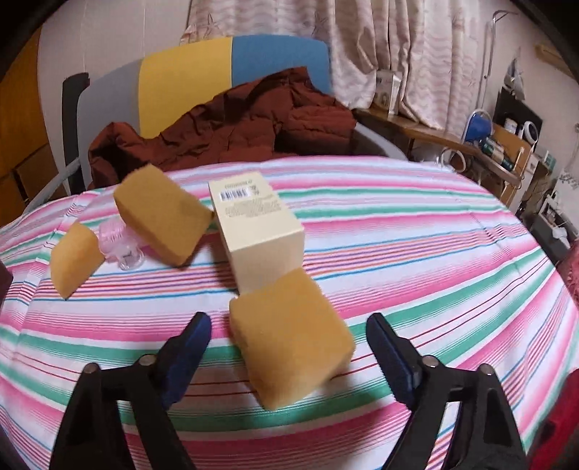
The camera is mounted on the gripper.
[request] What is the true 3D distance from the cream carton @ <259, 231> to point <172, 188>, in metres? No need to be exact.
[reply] 0.08 m or so.
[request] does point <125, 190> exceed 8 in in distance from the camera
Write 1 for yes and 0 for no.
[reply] 0
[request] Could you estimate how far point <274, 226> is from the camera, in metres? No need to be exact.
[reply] 0.14 m or so.
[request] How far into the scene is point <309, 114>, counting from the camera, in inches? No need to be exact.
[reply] Point <309, 114> sits about 24 in away.
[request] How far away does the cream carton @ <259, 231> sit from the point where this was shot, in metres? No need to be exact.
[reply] The camera is 0.14 m from the cream carton @ <259, 231>.
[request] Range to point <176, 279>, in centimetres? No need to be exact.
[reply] Roughly 17 cm.
